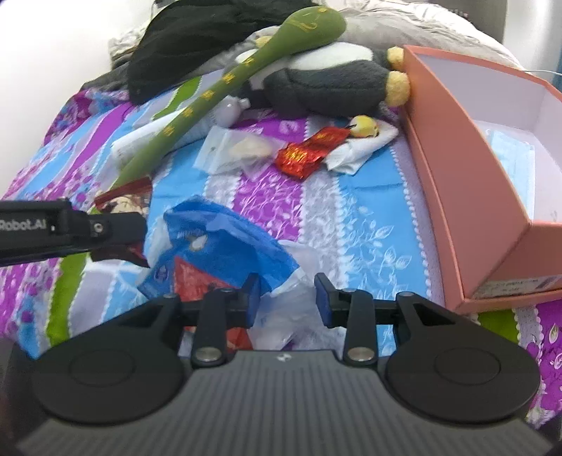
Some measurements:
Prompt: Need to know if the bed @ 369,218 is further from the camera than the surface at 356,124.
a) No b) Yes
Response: a

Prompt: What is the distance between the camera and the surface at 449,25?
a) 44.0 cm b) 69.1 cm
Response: b

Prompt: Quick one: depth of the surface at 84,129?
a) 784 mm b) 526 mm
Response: b

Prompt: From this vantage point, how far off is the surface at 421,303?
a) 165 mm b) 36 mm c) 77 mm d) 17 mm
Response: c

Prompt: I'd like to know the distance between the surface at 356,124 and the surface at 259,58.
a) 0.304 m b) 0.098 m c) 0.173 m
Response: c

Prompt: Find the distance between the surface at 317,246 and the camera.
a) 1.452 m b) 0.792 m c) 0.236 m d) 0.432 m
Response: c

